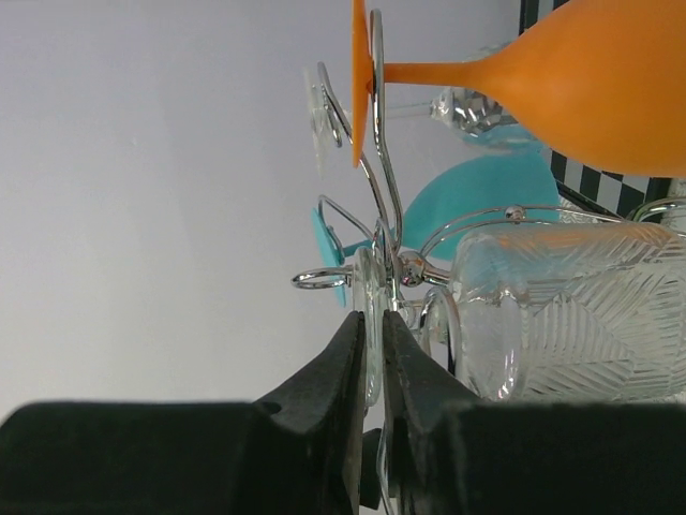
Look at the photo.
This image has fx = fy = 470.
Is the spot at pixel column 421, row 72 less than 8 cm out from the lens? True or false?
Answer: false
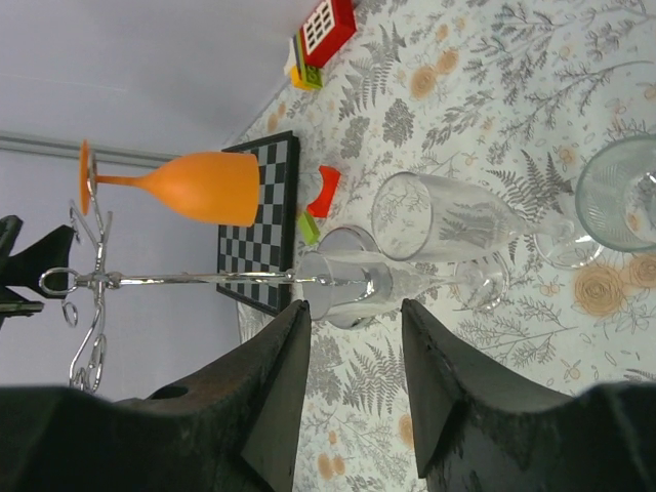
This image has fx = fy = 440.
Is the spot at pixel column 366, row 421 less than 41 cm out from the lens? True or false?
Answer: false
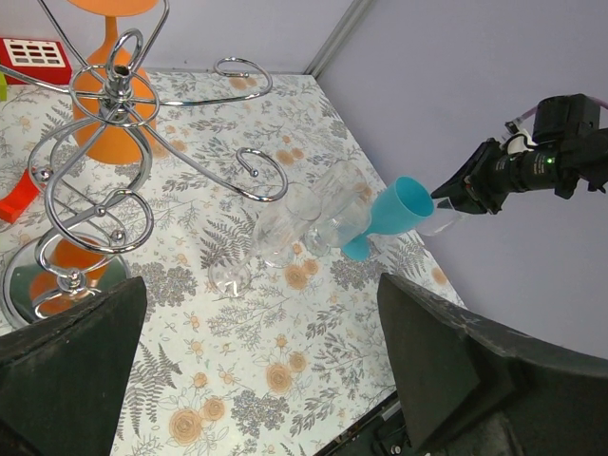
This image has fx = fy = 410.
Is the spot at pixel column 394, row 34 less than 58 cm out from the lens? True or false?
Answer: false
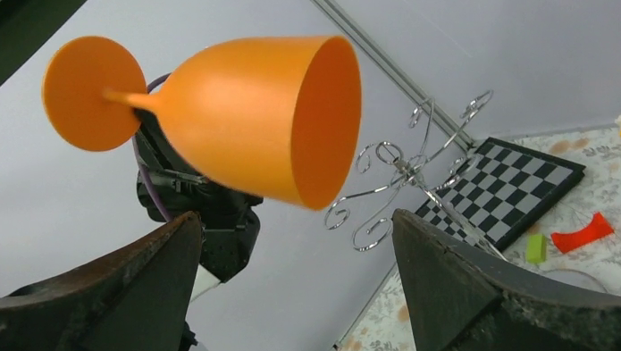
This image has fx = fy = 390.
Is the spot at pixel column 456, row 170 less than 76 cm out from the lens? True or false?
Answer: false
